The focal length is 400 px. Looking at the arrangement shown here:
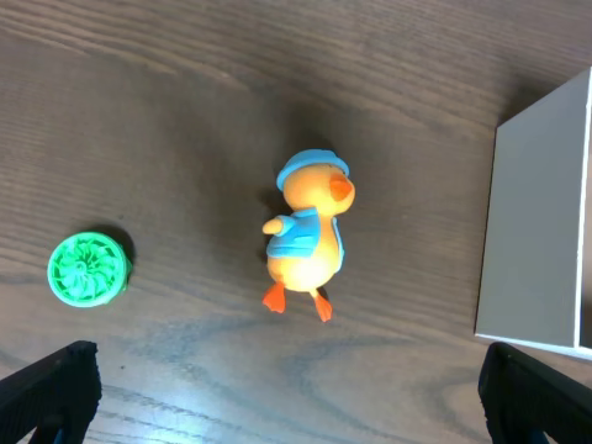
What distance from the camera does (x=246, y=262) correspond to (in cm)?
31.3

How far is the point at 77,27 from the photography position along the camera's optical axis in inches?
12.94

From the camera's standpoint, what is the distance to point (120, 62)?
12.93 inches

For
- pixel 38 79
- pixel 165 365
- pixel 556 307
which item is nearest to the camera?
pixel 556 307

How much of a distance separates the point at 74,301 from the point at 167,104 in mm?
169

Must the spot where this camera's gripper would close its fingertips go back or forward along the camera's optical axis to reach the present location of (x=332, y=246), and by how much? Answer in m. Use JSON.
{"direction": "forward", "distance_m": 0.183}

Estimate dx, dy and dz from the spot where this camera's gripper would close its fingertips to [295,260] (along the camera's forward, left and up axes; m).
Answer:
(0.173, -0.003, 0.008)

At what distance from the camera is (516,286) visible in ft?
0.96

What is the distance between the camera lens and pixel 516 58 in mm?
386

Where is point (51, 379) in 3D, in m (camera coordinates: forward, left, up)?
(0.077, 0.048, -0.031)

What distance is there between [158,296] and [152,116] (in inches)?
5.72

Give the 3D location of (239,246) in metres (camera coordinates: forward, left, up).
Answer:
(0.314, 0.044, -0.019)

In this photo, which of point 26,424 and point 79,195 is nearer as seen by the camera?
point 26,424

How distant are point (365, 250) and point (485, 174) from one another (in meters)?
0.13

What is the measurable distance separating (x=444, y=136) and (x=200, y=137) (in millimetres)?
213

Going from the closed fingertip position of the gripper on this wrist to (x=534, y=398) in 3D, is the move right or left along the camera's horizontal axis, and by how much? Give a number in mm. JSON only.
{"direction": "right", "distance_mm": 51}

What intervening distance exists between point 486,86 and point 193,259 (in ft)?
1.01

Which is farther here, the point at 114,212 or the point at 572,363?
the point at 572,363

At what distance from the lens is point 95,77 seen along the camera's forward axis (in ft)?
1.06

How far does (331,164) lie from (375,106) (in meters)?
0.10

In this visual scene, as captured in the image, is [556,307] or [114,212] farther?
[114,212]

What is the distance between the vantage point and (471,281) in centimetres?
33.7

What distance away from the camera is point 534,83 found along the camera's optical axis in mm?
384

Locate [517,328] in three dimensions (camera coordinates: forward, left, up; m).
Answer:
(0.282, -0.154, -0.074)

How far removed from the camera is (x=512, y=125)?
0.34 metres

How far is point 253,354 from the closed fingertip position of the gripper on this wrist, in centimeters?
21.8

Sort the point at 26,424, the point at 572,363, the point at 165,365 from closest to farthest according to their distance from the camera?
the point at 26,424
the point at 165,365
the point at 572,363
